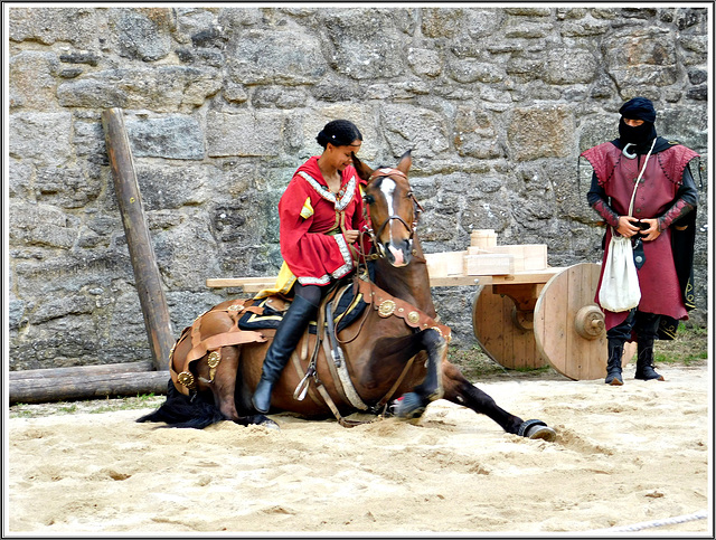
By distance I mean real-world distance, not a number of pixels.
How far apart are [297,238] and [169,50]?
5076 mm

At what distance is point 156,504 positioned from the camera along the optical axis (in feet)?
22.4

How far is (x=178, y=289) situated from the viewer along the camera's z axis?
15.0 m

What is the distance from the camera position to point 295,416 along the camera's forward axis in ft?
34.8

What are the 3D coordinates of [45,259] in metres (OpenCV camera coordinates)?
(-2.39, -0.08, 14.25)

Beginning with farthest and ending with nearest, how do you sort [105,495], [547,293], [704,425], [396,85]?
[396,85] > [547,293] > [704,425] > [105,495]

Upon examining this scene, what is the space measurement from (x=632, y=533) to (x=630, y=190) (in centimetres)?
736

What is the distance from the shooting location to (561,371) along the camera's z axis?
13.1m

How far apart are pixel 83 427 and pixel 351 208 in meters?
1.95

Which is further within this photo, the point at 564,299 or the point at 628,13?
the point at 628,13

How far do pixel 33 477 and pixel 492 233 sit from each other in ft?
22.5

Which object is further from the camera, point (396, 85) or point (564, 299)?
point (396, 85)

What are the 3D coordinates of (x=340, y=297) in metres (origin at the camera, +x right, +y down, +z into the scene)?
(-0.09, 0.15, 10.20)

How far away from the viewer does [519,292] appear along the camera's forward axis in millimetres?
14102

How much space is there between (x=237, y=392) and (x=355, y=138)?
169 centimetres

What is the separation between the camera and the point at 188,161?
15.0m

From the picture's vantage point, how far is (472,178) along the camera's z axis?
1631 cm

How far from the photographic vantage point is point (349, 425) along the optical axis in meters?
9.77

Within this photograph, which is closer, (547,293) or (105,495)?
(105,495)

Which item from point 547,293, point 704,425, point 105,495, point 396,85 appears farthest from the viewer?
point 396,85

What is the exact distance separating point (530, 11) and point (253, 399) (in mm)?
7115

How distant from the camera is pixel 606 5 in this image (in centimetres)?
1634

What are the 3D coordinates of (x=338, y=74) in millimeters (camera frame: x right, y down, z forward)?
(-164, -1644, 15664)
